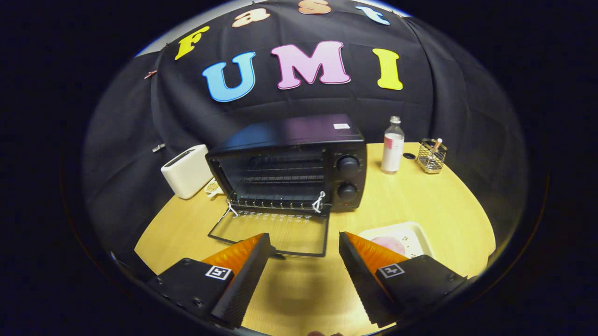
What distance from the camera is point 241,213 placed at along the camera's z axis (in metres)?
0.388

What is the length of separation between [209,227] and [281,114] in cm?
65.6

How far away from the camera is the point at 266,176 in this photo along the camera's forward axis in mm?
442

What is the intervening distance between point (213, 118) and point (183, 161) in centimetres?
41.4

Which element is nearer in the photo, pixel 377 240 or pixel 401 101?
pixel 377 240

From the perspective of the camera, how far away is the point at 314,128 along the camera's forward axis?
1.039ft

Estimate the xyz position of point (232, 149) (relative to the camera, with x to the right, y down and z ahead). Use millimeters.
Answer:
(-145, -59, 288)

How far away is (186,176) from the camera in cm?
45.9

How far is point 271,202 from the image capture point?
35.1 centimetres

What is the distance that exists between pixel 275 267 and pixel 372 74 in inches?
37.15

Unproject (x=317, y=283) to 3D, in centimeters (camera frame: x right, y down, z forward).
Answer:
(2.5, 21.9, 20.1)

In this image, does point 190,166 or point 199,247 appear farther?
point 190,166

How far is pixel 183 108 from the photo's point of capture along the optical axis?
640 mm

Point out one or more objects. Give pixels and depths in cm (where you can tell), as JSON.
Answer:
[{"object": "round wooden desk", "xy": [420, 205], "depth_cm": 30.0}, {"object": "food", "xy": [388, 243], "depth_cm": 24.0}, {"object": "white tray", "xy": [420, 235], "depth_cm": 22.2}, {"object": "wire rack", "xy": [285, 179]}, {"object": "white toaster", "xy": [187, 175], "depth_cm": 46.1}, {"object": "black toaster oven", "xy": [291, 161]}]

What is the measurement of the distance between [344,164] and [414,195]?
0.265 metres

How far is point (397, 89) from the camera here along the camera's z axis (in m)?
0.589

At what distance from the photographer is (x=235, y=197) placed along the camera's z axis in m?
0.382

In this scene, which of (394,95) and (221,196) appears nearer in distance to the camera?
(221,196)
